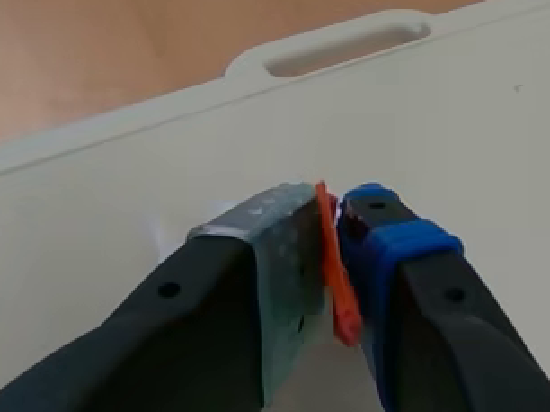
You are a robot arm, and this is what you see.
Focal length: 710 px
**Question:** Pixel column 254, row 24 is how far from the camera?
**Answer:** 29.5 inches from the camera.

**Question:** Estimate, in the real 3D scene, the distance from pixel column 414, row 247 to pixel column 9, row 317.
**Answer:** ~9.1 inches

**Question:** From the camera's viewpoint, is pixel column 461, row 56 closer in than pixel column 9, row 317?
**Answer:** no

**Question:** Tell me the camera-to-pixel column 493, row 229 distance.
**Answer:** Maybe 12.4 inches.

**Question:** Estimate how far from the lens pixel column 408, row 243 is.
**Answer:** Pixel column 408, row 243 sits about 4.0 inches away.

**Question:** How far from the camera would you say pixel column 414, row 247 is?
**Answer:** Approximately 3.9 inches.

